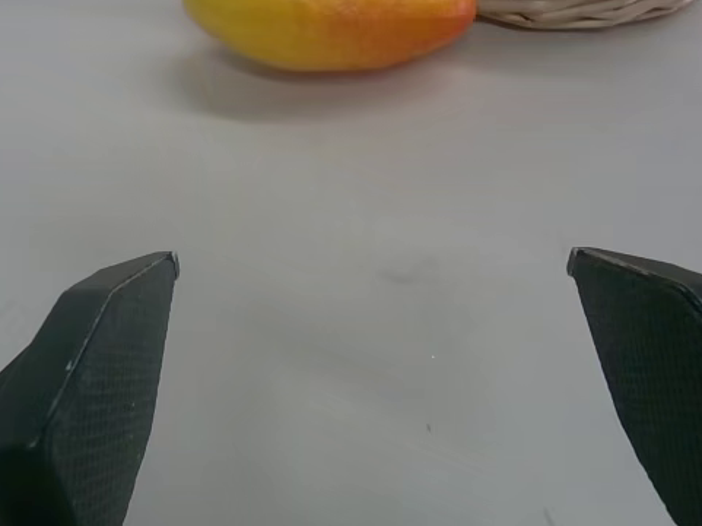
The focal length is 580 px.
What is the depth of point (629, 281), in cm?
8.4
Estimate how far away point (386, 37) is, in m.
0.215
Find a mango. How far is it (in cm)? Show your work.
Pixel: (330, 0)
Edge pixels: (184, 4), (475, 4)
Apparent size = 475 - 184 = 291 px
Physical size ~ 11.2 cm
Distance from the camera = focal length * physical size / apparent size = 580 * 11.2 / 291 = 22.3 cm
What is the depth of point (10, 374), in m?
0.062
